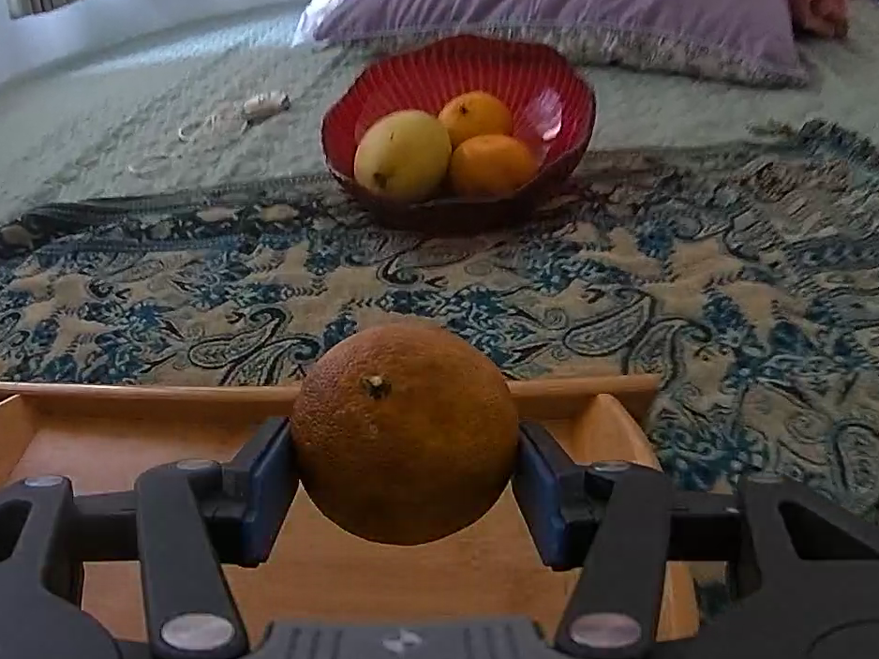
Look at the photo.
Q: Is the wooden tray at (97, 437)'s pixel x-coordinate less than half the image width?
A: Yes.
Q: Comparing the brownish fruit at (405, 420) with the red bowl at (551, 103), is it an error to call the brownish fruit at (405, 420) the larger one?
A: Yes.
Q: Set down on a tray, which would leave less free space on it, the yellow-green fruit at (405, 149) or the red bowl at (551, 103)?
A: The red bowl.
